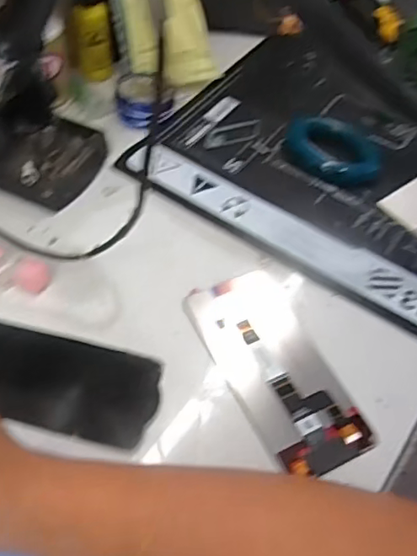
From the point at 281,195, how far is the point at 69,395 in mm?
261

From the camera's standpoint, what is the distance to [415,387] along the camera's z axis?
402 mm

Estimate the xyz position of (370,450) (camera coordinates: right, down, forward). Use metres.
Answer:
(0.108, 0.115, 0.377)

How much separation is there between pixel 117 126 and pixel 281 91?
0.605ft

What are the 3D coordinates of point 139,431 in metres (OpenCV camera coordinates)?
(-0.047, 0.104, 0.374)

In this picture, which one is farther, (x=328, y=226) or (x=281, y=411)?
(x=328, y=226)

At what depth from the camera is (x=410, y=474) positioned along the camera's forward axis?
1149 mm

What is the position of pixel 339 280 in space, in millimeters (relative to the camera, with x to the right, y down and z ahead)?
(106, 2, 458)

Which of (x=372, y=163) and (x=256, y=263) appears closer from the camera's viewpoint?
(x=256, y=263)

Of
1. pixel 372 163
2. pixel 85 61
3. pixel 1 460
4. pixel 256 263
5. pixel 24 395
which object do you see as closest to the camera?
pixel 1 460

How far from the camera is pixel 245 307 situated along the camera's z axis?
43.5 centimetres

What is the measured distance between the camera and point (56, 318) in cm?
42.7

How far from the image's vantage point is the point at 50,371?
1.308ft

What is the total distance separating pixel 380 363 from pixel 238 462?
13.1 centimetres

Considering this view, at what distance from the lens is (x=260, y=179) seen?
1.713ft

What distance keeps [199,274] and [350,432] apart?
0.168 meters

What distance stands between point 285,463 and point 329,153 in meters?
0.295

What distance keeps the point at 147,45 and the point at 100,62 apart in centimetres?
5.8

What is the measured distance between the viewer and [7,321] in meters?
0.420

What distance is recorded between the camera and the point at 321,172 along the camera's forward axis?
1.725 ft

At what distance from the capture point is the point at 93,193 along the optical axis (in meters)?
0.505

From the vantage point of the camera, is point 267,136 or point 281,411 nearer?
point 281,411

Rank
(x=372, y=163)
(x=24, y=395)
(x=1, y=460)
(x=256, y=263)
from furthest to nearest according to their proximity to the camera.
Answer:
(x=372, y=163) → (x=256, y=263) → (x=24, y=395) → (x=1, y=460)
